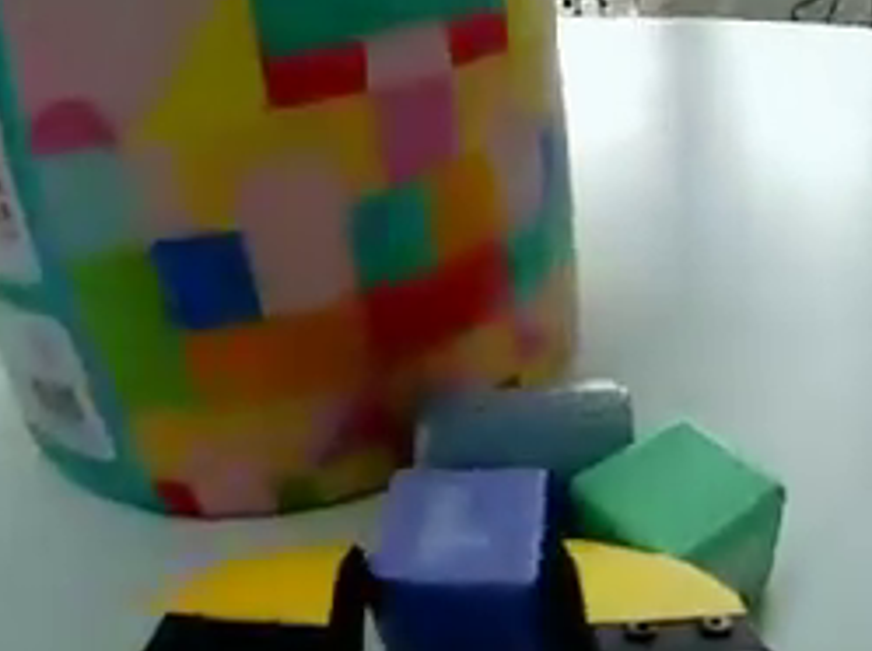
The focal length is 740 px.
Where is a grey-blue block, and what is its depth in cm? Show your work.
Location: (530, 428)
Edges: (421, 432), (632, 432)
Size in pixels = 632 - 421 = 211 px
True size: about 4.3 cm
Depth = focal length * true size / size in pixels = 740 * 4.3 / 211 = 15.1 cm
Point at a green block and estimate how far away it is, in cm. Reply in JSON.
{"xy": [684, 505], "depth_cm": 11.5}
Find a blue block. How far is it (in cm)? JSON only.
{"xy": [464, 568], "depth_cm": 10.8}
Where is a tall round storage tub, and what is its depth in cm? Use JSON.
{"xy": [222, 43], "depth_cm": 12.7}
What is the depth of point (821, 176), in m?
0.321
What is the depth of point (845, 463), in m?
0.153
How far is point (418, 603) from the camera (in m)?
0.108
